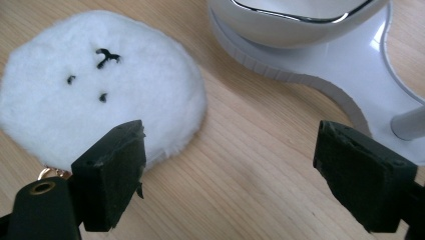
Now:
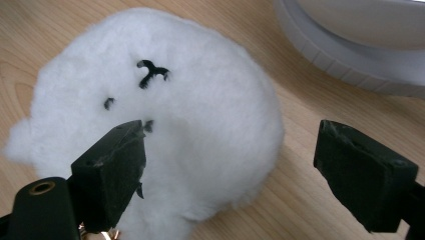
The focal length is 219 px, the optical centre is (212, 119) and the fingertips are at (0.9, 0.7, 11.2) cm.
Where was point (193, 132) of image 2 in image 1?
[137, 99]
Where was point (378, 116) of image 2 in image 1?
[278, 97]
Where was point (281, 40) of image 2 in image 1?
[212, 41]
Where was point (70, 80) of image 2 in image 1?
[39, 60]
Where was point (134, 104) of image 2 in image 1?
[92, 80]
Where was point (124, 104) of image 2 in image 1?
[84, 79]
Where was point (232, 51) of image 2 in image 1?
[170, 44]
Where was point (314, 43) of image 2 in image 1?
[232, 43]
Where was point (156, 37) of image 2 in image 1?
[112, 32]
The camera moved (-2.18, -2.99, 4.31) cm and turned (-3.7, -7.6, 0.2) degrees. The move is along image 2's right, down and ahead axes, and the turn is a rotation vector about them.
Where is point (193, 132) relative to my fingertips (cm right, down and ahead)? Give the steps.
In image 1: (137, 99)
Lens distortion: small
Corrected for the turn = (137, 99) rotated by (3.7, 7.6, -0.2) degrees = (168, 86)
Parallax in y = 86 − 132 = -46 px
Pixels from centre = 86 − 119 = -33 px
Depth = (focal length × move down − pixels from centre × move ahead) ÷ parallax = (219 × (-2.99) − (-33) × 4.31) ÷ (-46) = (-654.81 − (-142.23)) ÷ (-46) = -512.58 ÷ (-46) = 11.1 cm
Right of the camera = (x − centre x) × depth ÷ focal length = (193 − 212) × 11.1 ÷ 219 = -1.0 cm
Down from the camera = (y − centre y) × depth ÷ focal length = (132 − 119) × 11.1 ÷ 219 = 0.7 cm
Offset = (right, down, depth) − fingertips = (-1.0, 0.7, 11.1) − (0.9, 0.7, 11.2) = (-1.9, 0.0, -0.1) cm
Between the fingers? yes
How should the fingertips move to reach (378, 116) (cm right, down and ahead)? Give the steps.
In image 1: (278, 97)
Lens distortion: small
Corrected for the turn = (278, 97) rotated by (3.7, 7.6, -0.2) degrees = (312, 81)
Parallax in x = 312 − 378 = -66 px
Pixels from centre = 312 − 212 = 100 px
Depth = (focal length × move right − pixels from centre × move ahead) ÷ parallax = (219 × (-2.18) − 100 × 4.31) ÷ (-66) = (-477.42 − 431) ÷ (-66) = -908.42 ÷ (-66) = 13.8 cm
Right of the camera = (x − centre x) × depth ÷ focal length = (378 − 212) × 13.8 ÷ 219 = 10.5 cm
Down from the camera = (y − centre y) × depth ÷ focal length = (116 − 119) × 13.8 ÷ 219 = -0.2 cm
Offset = (right, down, depth) − fingertips = (10.5, -0.2, 13.8) − (0.9, 0.7, 11.2) = (9.6, -0.9, 2.6) cm
Between the fingers? no
